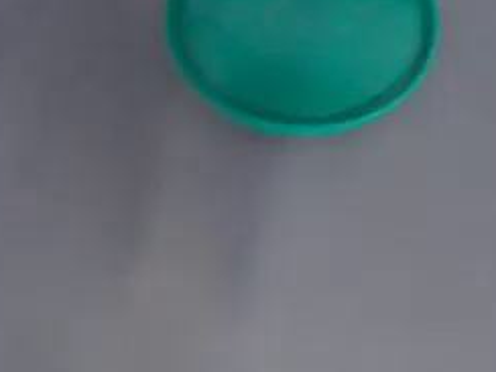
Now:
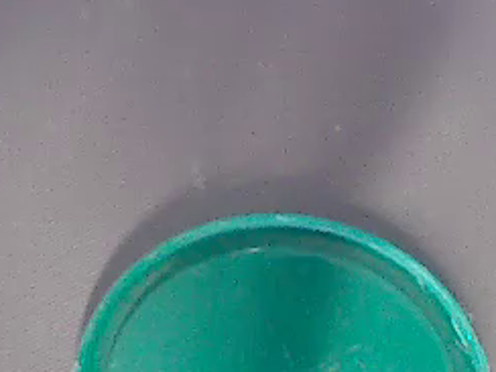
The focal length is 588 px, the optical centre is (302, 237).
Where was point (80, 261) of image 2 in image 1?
out of view
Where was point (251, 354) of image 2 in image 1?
out of view
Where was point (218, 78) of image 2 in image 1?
out of view
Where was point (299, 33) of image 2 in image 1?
out of view
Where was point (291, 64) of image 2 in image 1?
out of view
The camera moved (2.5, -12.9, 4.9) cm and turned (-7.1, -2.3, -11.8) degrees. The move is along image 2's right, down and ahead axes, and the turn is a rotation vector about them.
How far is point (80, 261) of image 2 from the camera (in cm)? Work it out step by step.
In image 1: out of view, so can't triangulate
Depth ~ 11.3 cm
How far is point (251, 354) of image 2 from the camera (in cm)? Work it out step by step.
In image 1: out of view, so can't triangulate
Depth ~ 11.2 cm
